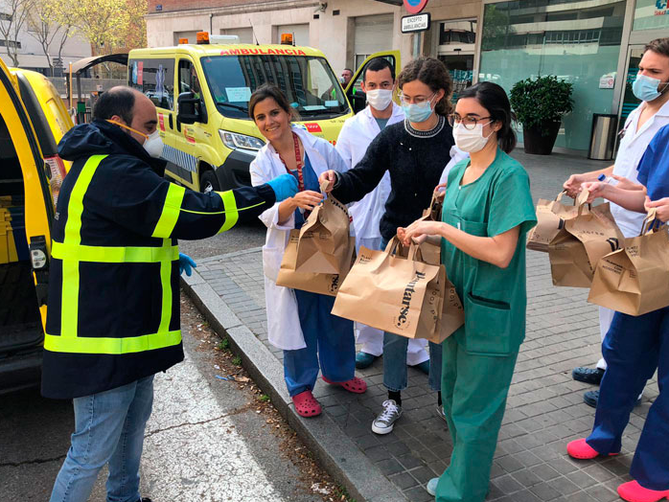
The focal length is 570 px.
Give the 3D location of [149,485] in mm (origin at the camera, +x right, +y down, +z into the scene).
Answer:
(-973, 1229, 2949)

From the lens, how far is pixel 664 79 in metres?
3.06

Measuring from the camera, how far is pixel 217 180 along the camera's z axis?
24.4 feet

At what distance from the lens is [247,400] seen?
3.80 meters

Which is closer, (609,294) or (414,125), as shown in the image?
(609,294)

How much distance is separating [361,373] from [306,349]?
679mm

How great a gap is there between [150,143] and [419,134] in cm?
143

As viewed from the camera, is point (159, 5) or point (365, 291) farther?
point (159, 5)

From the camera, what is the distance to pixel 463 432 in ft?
7.56

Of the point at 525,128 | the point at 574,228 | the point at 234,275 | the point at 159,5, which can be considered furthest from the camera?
the point at 159,5

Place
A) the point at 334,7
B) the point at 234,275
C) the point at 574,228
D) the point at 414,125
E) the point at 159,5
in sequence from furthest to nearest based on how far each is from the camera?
the point at 159,5
the point at 334,7
the point at 234,275
the point at 414,125
the point at 574,228

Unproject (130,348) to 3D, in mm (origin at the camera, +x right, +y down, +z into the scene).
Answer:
(-793, 379, 2186)

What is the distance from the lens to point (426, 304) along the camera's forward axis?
85.6 inches

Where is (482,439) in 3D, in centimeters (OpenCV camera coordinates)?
(59, 75, 229)

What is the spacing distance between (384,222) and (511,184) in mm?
1220

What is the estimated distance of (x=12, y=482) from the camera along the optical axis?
9.59 feet

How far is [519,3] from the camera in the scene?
45.5 feet

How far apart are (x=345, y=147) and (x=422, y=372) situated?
5.23 ft

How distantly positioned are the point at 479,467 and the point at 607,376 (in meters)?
0.98

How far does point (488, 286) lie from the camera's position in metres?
2.23

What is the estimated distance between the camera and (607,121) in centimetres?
1182

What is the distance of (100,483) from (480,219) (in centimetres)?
240

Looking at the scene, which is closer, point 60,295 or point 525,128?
point 60,295
